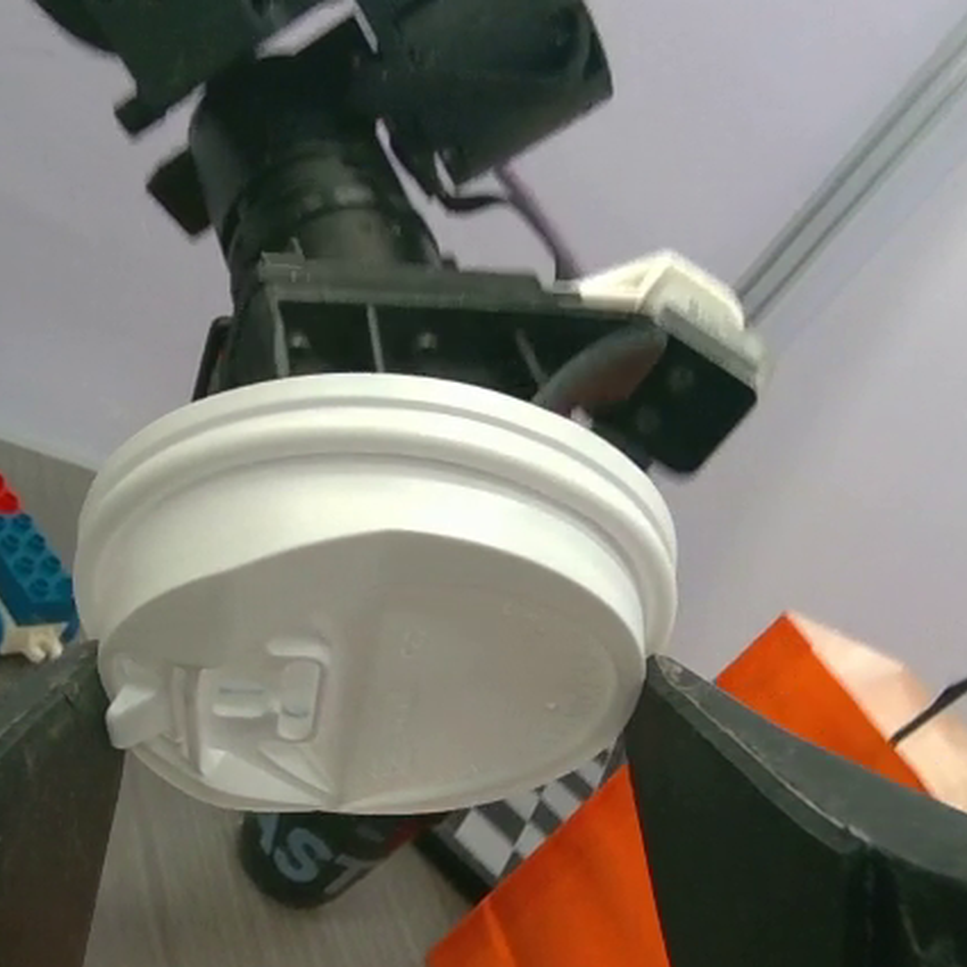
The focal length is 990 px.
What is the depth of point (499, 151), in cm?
27.6
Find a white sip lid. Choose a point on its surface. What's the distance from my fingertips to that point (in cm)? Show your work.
Where the fingertips would meet: at (375, 678), depth ≈ 14.9 cm
White sip lid: at (376, 567), depth ≈ 11.3 cm
Ahead = object depth − fingertip depth = 11.3 − 14.9 = -3.6 cm
Right of the fingertips ≈ 0.1 cm
Down from the fingertips ≈ -1.7 cm
Distance = √(ahead² + right² + down²) = √((-3.6)² + 0.1² + (-1.7)²) = 4.0 cm
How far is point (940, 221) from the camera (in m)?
0.789
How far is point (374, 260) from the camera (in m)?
0.245
